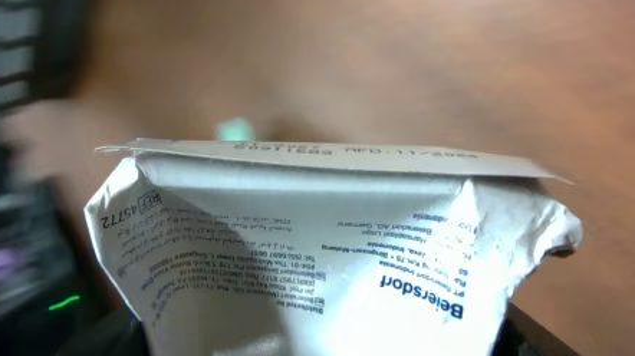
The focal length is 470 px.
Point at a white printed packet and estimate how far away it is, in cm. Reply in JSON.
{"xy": [316, 266], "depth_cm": 7.5}
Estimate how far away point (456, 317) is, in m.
0.070
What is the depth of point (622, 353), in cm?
15.7
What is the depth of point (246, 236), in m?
0.075
